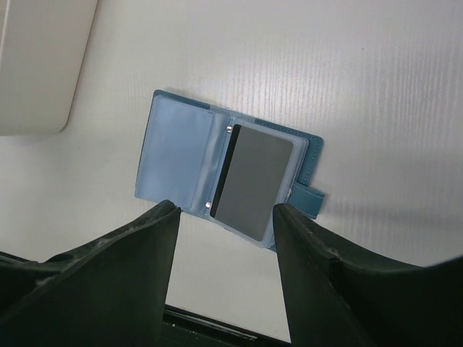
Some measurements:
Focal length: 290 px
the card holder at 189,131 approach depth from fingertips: 10.3 centimetres
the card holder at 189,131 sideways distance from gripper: left: 3.3 centimetres
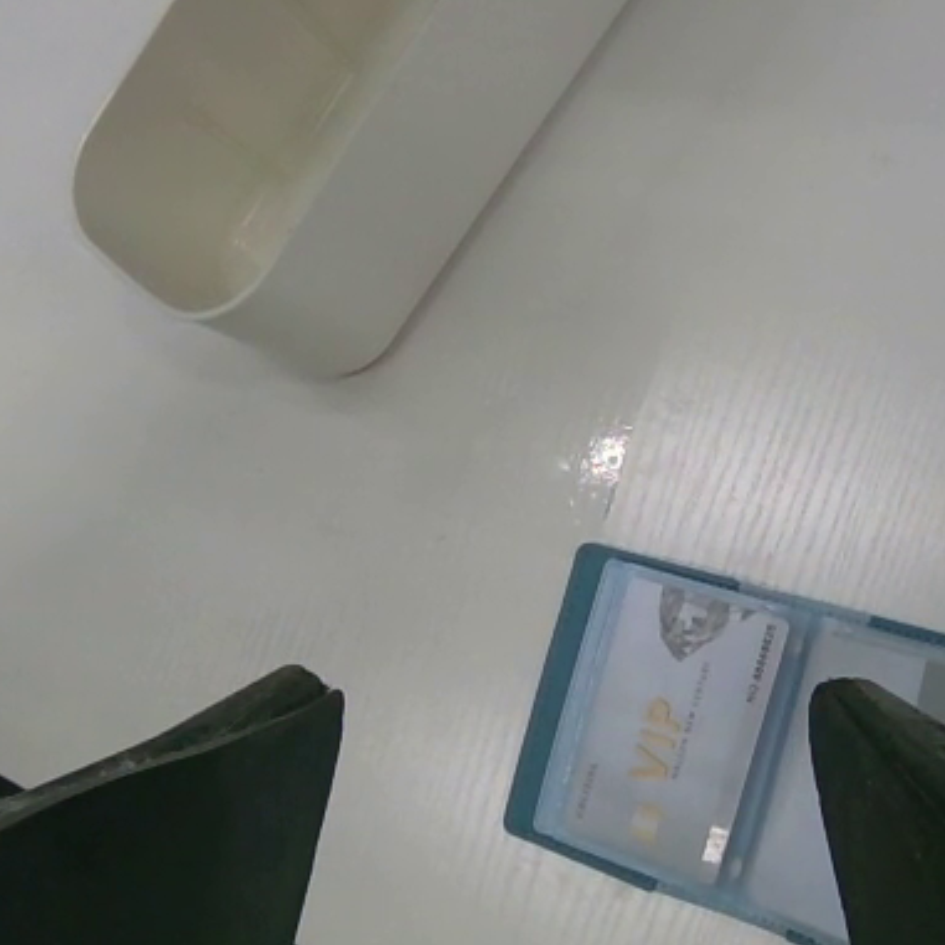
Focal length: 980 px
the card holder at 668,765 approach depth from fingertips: 6.8 centimetres
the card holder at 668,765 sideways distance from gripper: right: 2.8 centimetres
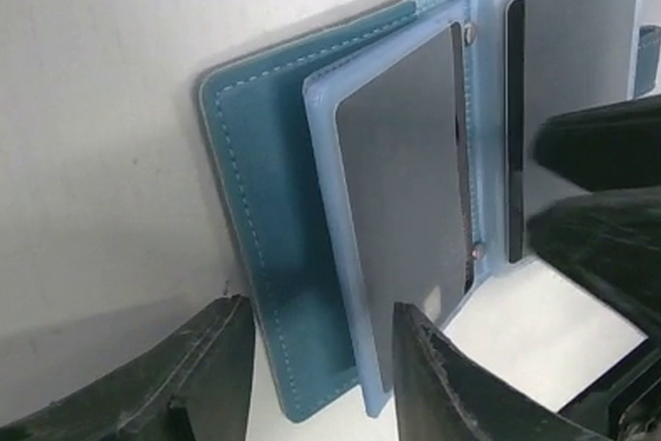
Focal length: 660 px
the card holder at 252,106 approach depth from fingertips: 2.8 centimetres
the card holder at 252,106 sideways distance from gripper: left: 1.4 centimetres
